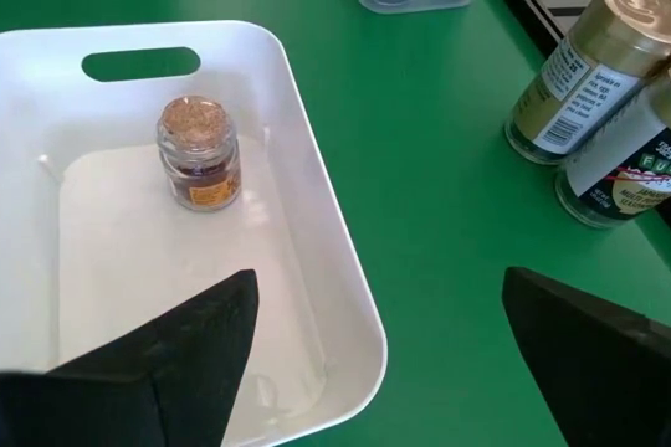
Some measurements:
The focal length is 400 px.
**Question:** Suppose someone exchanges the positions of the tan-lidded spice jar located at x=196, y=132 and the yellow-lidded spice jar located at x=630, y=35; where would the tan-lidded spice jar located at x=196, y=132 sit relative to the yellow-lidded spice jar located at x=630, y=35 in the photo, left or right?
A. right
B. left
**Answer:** A.

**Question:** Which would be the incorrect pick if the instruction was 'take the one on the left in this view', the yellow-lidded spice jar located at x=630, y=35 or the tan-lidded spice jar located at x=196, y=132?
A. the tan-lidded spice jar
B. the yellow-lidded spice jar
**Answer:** B.

